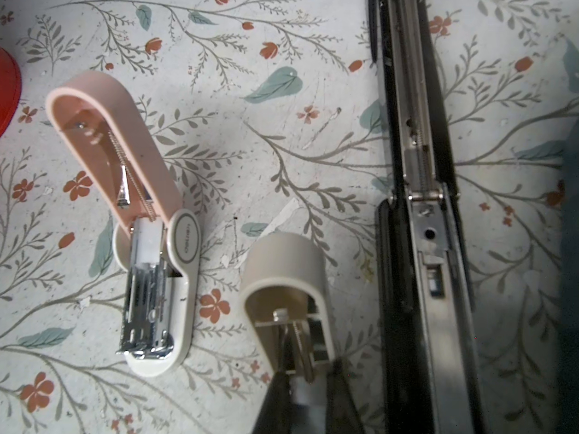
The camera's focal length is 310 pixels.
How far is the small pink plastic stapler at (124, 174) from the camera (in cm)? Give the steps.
Physical size ≈ 10.7 cm
Opposite edges: (94, 71), (179, 361)
Apparent size = sqrt((179 - 94)^2 + (361 - 71)^2) = 302 px
Depth = focal length * physical size / apparent size = 310 * 10.7 / 302 = 11.0 cm
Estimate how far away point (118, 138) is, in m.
0.105
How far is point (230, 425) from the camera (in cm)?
12.6
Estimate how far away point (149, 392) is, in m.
0.134
